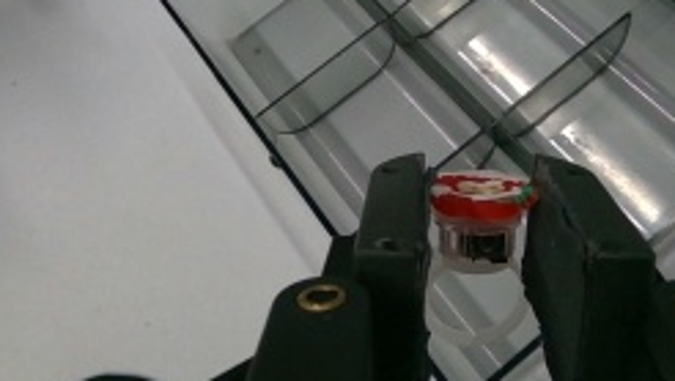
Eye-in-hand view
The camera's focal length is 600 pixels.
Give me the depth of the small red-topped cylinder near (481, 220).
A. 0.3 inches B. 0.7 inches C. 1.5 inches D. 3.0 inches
D
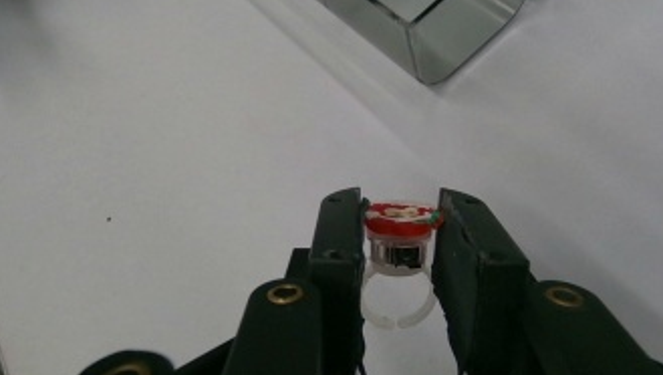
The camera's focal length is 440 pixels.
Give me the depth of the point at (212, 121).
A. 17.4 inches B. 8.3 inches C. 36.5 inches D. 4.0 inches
B
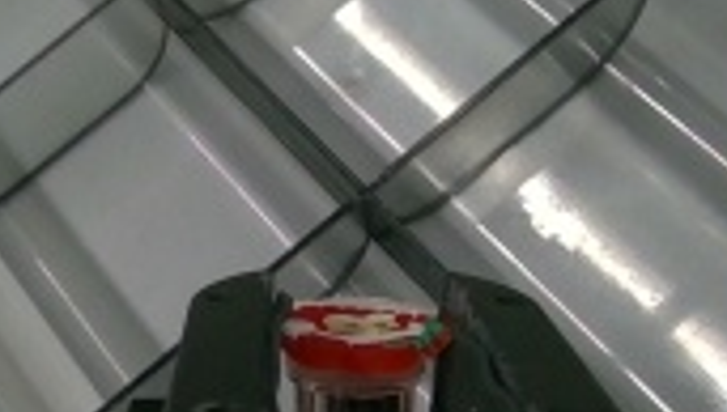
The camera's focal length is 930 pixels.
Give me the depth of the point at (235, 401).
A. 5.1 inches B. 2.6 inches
B
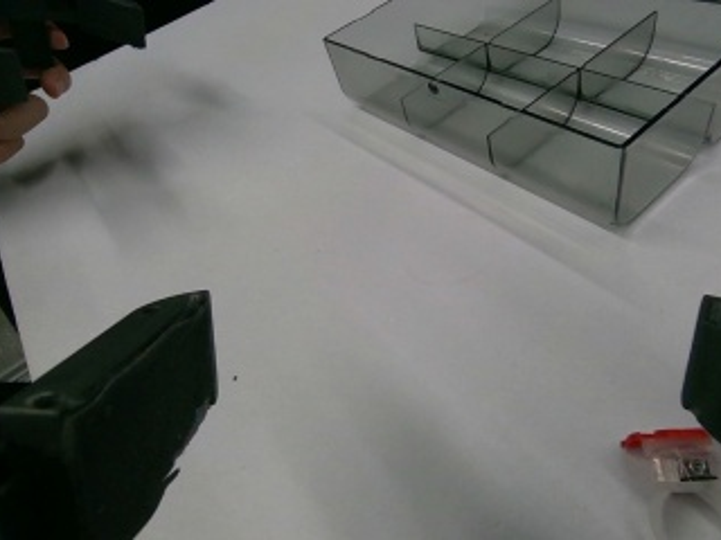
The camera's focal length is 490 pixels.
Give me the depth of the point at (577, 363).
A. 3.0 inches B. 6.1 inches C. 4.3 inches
B
